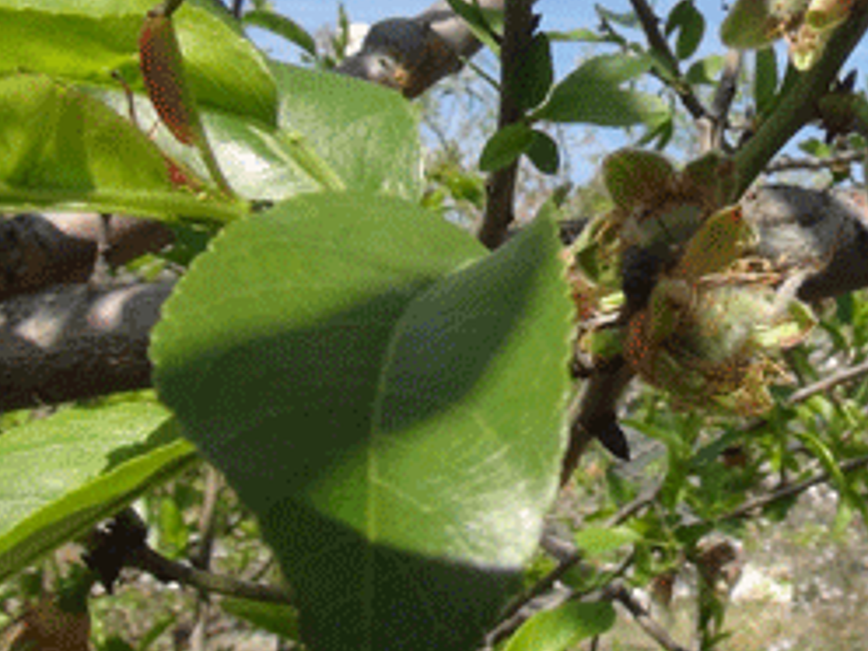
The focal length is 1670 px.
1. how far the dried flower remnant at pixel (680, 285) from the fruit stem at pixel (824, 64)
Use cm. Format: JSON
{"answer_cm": 2.4}
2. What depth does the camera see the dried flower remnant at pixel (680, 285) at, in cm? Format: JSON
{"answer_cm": 13.9}
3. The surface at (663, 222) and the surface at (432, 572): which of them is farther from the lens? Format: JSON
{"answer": "surface at (663, 222)"}
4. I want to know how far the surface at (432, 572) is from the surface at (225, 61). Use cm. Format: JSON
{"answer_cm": 6.3}
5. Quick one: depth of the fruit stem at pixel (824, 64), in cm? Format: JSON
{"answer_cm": 14.6}
